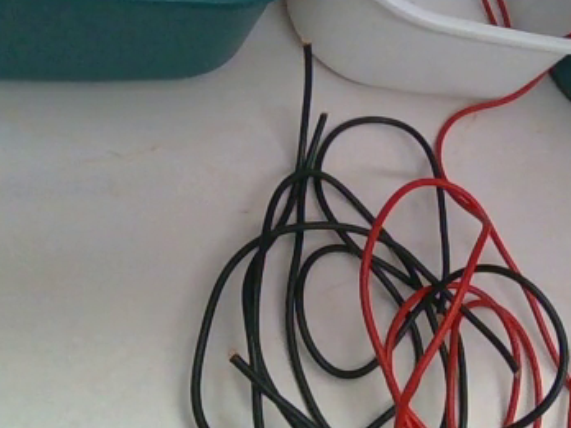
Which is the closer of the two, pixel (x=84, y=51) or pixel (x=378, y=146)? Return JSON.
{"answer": "pixel (x=84, y=51)"}
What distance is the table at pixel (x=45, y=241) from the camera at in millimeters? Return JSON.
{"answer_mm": 226}
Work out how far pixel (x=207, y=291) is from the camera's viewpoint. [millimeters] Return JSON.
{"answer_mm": 238}
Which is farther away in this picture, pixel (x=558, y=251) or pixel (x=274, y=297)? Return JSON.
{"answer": "pixel (x=558, y=251)"}
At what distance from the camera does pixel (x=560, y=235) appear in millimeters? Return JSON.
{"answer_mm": 313}
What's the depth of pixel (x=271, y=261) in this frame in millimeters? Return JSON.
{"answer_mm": 252}
